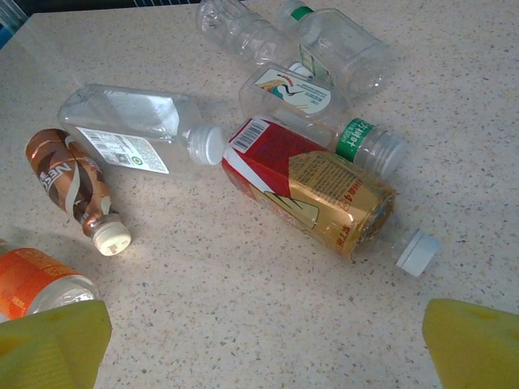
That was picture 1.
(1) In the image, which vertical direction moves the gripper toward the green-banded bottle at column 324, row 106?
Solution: up
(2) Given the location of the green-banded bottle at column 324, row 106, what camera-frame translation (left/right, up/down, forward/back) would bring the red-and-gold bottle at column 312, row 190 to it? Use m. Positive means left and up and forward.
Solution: [-0.018, 0.075, 0.044]
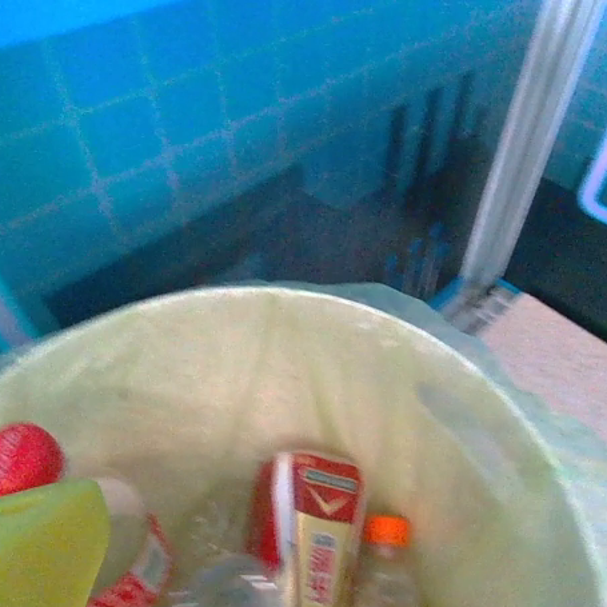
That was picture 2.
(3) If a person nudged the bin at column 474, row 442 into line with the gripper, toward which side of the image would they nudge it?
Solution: left
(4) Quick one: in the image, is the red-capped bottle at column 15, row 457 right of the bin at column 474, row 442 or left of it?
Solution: left
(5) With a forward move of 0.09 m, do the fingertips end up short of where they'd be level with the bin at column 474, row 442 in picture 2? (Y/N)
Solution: Y.
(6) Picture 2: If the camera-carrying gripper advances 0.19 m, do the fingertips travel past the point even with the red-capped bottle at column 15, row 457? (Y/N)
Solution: Y.
